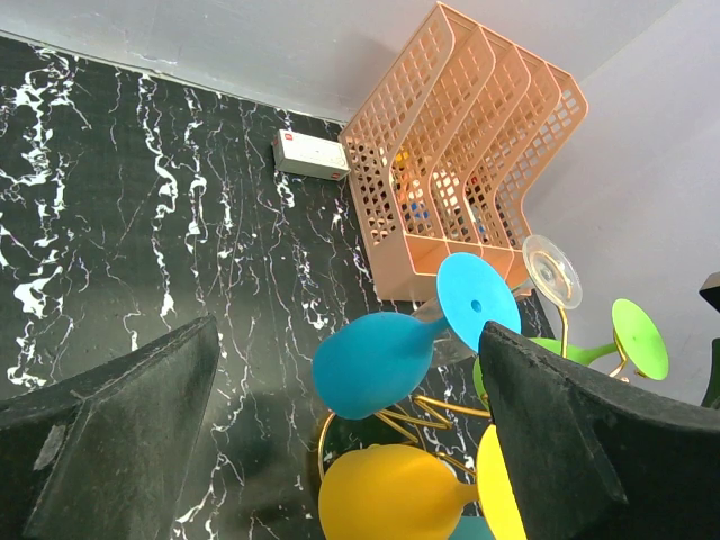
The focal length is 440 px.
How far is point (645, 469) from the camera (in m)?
0.06
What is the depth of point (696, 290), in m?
0.70
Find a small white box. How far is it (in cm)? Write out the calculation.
Location: (300, 154)
Endpoints: (274, 148), (346, 163)
Apparent span = sqrt((346 - 274)^2 + (163 - 148)^2) = 74 px
True span: about 11.7 cm
Depth = focal length * true span / apparent span = 440 * 11.7 / 74 = 69.6 cm
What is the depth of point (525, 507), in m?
0.11
